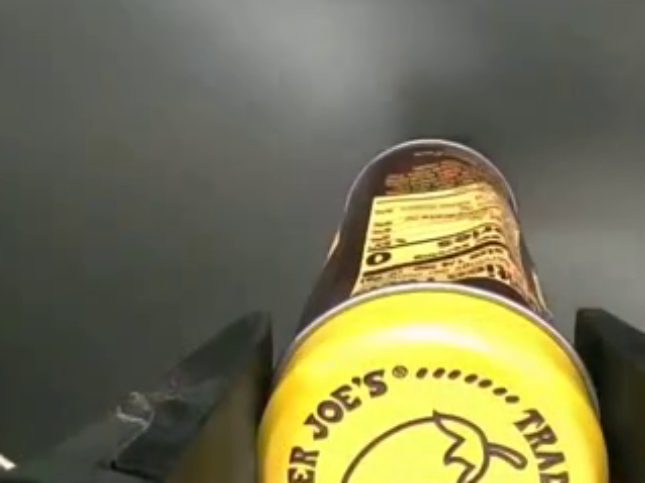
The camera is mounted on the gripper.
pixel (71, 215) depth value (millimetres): 306
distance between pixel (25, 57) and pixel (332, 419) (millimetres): 262
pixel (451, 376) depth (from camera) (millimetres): 80
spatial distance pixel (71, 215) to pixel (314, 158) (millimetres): 119
